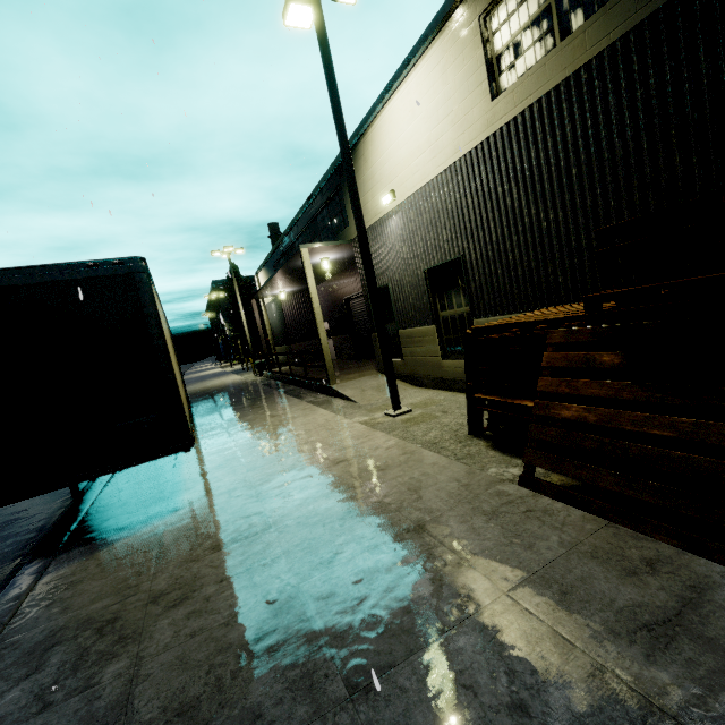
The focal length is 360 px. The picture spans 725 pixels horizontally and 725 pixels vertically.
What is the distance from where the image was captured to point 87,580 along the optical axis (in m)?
3.93

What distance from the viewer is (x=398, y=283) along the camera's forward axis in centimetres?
1113

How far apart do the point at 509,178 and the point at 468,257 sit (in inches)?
71.5

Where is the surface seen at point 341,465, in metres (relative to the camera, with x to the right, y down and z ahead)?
(-0.33, 1.62, 5.71)

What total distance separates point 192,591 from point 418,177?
371 inches

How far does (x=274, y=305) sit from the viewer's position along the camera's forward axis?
87.3 feet

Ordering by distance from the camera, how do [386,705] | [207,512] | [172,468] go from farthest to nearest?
[172,468]
[207,512]
[386,705]

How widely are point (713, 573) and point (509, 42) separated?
26.6 ft

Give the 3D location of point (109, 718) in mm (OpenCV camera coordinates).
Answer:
(-1599, 2250, 2289)

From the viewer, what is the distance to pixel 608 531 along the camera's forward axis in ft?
9.89

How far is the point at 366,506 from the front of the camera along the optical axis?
425 centimetres

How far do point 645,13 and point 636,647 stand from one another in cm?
685

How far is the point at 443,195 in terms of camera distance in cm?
852

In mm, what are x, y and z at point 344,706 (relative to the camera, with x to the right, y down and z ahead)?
(-100, 1960, 2066)

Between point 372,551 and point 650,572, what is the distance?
2137 mm

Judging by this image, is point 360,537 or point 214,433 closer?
point 360,537

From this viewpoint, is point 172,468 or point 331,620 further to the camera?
point 172,468

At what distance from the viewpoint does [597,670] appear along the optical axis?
1979mm

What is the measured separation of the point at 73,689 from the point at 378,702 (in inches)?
88.2

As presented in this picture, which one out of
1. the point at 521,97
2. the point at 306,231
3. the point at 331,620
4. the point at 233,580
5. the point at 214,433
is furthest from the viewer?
the point at 306,231

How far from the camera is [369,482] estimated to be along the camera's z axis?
4.89 metres

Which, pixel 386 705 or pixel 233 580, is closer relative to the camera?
pixel 386 705

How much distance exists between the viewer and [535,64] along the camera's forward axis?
20.0ft
